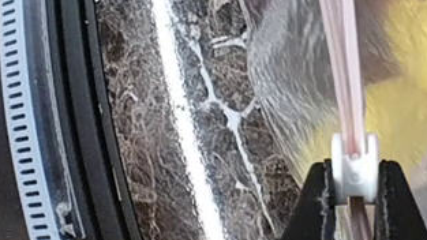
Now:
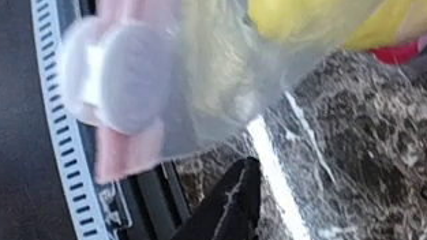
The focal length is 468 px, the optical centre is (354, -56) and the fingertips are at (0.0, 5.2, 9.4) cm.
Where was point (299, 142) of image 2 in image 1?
[246, 192]
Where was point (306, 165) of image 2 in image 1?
[250, 213]
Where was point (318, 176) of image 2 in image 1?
[260, 224]
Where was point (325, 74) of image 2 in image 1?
[277, 138]
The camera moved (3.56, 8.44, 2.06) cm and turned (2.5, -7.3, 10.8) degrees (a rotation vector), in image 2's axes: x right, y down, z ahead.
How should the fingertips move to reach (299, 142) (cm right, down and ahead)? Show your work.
In image 1: (246, 192)
Lens distortion: too large to triangulate
Estimated depth ~ 31.9 cm
Right of the camera ~ -4.0 cm
Down from the camera ~ 14.4 cm
Offset = (right, down, depth) - fingertips = (-4.0, 14.4, 31.9) - (0.0, 5.2, 9.4) = (-4.0, 9.2, 22.5) cm
If I closed now, would that point be between the fingertips? no
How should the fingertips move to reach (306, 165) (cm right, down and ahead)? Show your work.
In image 1: (250, 213)
Lens distortion: too large to triangulate
Estimated depth ~ 31.1 cm
Right of the camera ~ -3.4 cm
Down from the camera ~ 15.9 cm
Offset = (right, down, depth) - fingertips = (-3.4, 15.9, 31.1) - (0.0, 5.2, 9.4) = (-3.4, 10.7, 21.7) cm
If I closed now, would that point be between the fingertips? no
